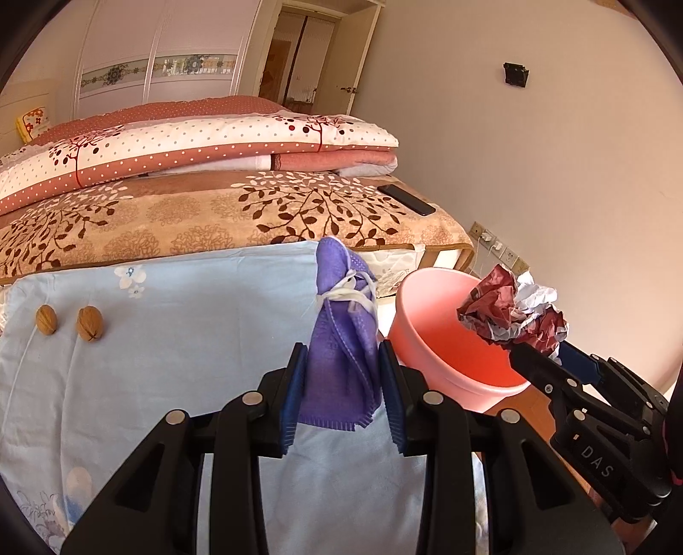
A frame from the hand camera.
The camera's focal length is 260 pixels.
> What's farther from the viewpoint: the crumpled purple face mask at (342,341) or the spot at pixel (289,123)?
the spot at pixel (289,123)
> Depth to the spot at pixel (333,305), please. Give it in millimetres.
about 115 mm
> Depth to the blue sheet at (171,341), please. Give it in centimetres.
about 21.9 cm
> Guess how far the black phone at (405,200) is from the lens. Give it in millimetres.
about 629 mm
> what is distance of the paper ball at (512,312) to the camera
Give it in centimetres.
about 14.1 cm
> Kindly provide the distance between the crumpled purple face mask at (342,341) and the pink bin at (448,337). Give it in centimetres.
about 39.0 cm
